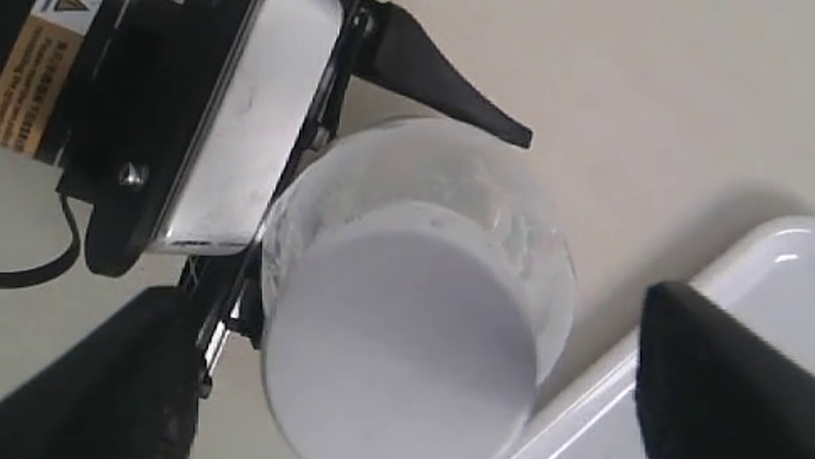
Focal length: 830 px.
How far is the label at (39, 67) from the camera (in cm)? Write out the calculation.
True size ≈ 1.6 cm
Edges: (9, 54), (64, 78)
Apparent size = √((64 − 9)² + (78 − 54)²) = 60 px
Distance from the camera = focal length × true size / apparent size = 830 × 1.6 / 60 = 22.1 cm
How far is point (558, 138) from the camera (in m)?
0.350
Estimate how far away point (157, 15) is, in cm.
24.8
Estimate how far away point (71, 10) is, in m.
0.245
